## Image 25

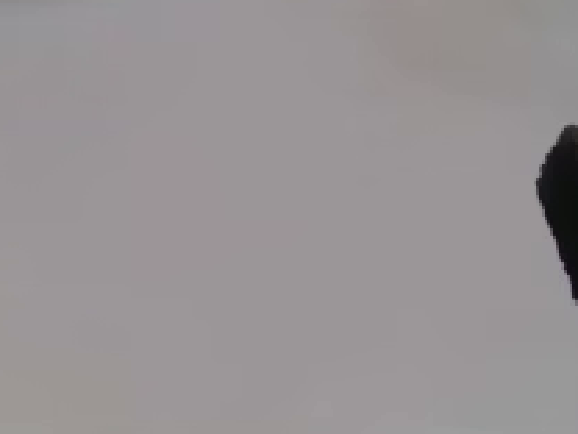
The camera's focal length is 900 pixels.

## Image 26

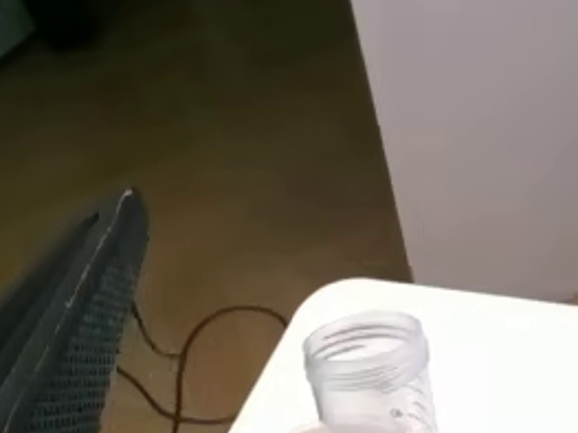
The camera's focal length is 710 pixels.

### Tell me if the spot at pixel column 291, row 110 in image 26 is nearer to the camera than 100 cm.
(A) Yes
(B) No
(B)

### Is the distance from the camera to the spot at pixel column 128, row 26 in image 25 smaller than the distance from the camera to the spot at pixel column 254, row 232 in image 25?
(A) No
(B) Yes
(A)

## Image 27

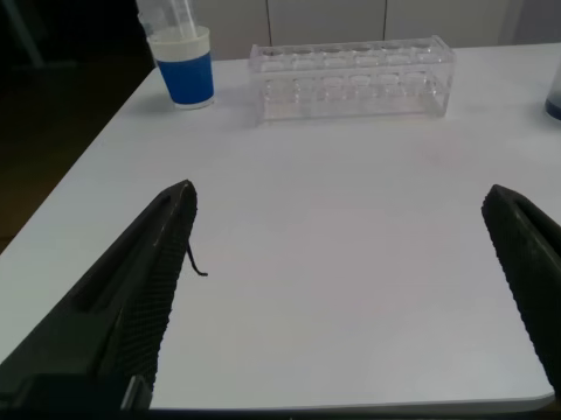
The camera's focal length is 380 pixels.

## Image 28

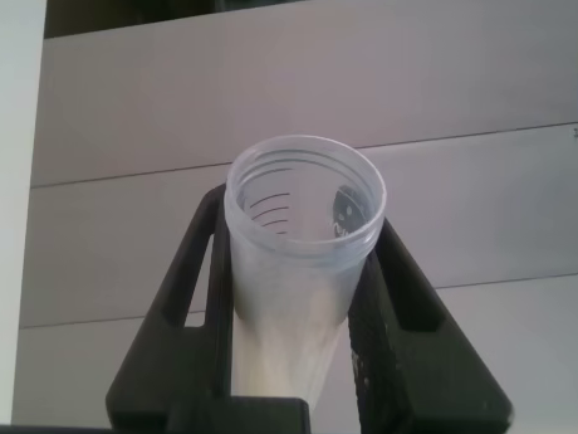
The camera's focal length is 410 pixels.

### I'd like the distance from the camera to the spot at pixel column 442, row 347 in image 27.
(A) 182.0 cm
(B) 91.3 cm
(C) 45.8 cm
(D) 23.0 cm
(D)

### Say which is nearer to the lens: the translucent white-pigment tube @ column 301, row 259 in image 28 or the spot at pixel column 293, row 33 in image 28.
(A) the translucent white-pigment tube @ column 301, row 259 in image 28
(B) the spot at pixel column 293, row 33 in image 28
(A)

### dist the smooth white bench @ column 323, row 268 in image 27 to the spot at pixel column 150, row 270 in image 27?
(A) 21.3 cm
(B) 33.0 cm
(A)

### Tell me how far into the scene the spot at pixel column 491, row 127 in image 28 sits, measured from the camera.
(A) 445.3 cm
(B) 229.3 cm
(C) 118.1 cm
(C)

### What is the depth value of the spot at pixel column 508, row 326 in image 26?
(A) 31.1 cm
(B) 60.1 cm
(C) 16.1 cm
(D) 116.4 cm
(A)

